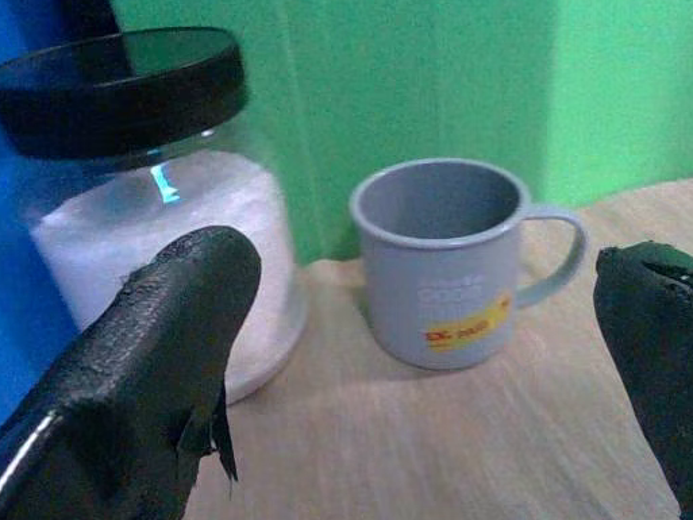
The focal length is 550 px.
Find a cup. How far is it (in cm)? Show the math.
Location: (438, 220)
Opposite edges: (457, 158), (491, 353)
Size in the image = sqrt((491 - 457)^2 + (353 - 158)^2) = 198 px
Actual size ≈ 10.1 cm
Depth = focal length * actual size / size in the image = 550 * 10.1 / 198 = 28.1 cm
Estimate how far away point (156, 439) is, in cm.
6.7
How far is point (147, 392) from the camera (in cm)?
6.5
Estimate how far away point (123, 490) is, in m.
0.063
